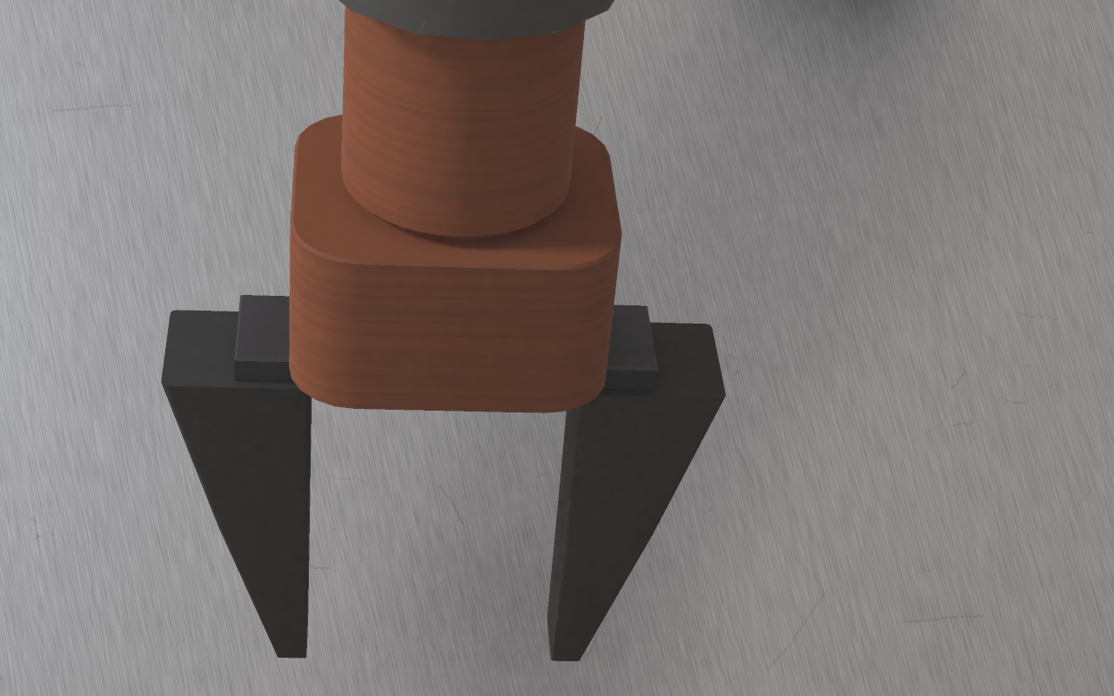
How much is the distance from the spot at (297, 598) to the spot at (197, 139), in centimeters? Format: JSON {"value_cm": 40.1}
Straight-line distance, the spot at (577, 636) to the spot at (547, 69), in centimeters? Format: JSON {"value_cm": 15.4}
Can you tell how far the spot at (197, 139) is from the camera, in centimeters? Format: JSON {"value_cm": 86.3}
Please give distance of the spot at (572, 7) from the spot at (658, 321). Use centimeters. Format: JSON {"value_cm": 45.3}
